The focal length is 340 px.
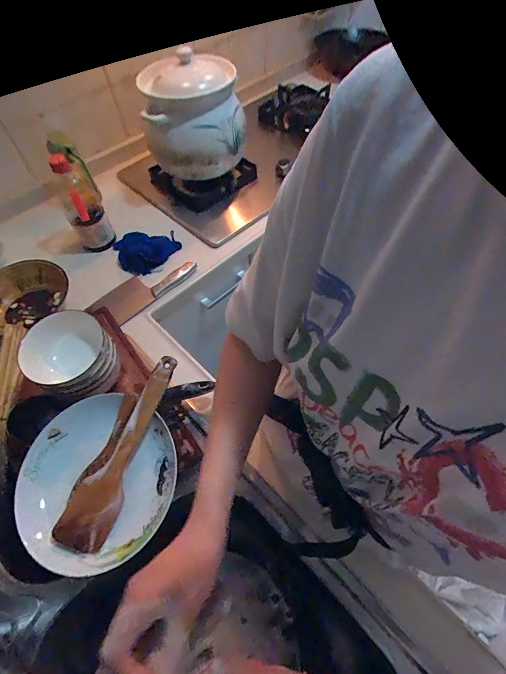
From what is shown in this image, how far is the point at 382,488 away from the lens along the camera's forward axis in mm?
299

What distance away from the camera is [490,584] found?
0.245 m

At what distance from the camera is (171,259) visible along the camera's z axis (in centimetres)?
82.3

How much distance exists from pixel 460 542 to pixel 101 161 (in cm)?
109.4

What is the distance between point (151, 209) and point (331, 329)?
885mm

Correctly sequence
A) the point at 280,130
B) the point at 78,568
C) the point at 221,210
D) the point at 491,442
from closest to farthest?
1. the point at 491,442
2. the point at 78,568
3. the point at 221,210
4. the point at 280,130

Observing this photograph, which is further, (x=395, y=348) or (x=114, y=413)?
(x=114, y=413)

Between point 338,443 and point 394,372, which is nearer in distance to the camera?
point 394,372

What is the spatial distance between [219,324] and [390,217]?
0.805 metres

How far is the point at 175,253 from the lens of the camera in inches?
32.81

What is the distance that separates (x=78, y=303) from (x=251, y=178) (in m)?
0.569

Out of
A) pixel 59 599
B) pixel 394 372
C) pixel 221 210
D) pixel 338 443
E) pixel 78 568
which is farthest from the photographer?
pixel 221 210

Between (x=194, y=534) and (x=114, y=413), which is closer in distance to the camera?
(x=194, y=534)

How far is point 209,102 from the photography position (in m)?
0.763

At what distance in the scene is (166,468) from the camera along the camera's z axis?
0.496 metres

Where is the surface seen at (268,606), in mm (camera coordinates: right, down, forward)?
(27, 456, 573)

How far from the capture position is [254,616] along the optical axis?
1.844 ft

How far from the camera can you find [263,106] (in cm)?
103.8

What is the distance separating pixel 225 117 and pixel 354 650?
1.056m

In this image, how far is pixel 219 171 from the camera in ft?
2.804

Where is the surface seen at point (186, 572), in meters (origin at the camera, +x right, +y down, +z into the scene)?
(-0.058, 0.204, 0.294)

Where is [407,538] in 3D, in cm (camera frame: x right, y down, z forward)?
(13.7, 17.9, 30.0)
